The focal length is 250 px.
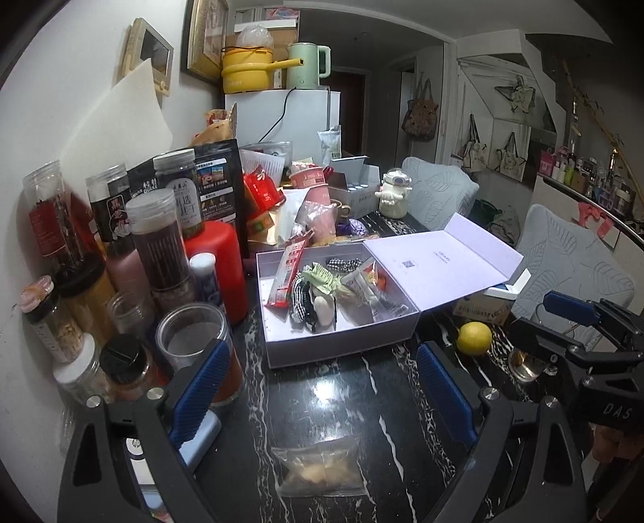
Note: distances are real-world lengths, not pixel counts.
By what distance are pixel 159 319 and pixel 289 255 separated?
0.826 feet

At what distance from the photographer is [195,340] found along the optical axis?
0.793ft

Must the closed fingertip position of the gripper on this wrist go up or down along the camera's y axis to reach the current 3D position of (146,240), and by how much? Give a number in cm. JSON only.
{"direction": "up", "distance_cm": 6.7}

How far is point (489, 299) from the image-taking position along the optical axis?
37.0 cm

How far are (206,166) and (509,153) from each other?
2742 millimetres

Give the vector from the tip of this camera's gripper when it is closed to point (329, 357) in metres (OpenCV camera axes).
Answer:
(0.013, 0.088, 0.208)

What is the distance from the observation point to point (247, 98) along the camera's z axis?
83.9 cm

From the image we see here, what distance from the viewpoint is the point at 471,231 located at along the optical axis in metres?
0.481

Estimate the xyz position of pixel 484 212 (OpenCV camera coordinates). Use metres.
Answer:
(1.453, -0.533, 1.806)

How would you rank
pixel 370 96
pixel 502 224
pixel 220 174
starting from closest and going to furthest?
pixel 220 174 < pixel 502 224 < pixel 370 96

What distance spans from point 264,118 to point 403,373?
106.6 centimetres

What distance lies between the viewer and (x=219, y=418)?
0.817 ft

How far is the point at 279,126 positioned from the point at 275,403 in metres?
1.046

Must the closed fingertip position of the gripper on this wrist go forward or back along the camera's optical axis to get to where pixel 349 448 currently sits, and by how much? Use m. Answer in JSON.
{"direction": "forward", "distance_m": 0.098}

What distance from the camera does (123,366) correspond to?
0.179m

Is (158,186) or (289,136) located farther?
(289,136)

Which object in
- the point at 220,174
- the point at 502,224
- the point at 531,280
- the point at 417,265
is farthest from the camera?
the point at 502,224

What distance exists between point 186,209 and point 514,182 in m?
2.486

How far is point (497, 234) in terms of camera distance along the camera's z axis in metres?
1.731

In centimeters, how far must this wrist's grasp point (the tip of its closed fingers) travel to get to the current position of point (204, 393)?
6.9

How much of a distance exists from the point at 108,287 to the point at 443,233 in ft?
2.159

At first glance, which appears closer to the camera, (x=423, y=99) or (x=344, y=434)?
(x=344, y=434)

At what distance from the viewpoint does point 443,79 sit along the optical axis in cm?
141.1

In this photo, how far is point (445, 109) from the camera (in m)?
1.545

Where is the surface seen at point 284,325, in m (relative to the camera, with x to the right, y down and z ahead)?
(-0.058, 0.086, 0.386)

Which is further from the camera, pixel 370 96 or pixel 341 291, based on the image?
pixel 370 96

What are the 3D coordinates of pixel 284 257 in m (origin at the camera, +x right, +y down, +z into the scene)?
(-0.067, -0.027, 0.454)
